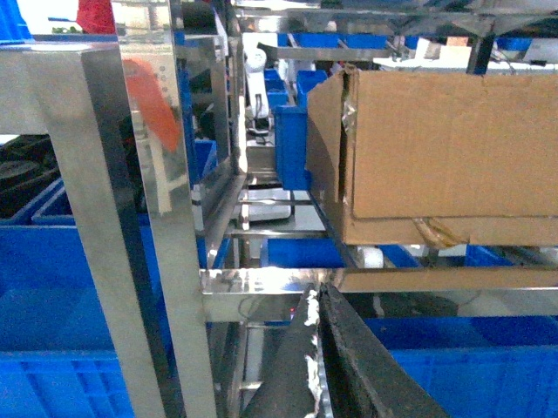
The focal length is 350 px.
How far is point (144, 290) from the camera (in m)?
0.335
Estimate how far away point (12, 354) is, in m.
0.449
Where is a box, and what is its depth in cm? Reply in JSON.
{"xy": [442, 158], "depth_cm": 36.9}
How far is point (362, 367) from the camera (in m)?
0.068
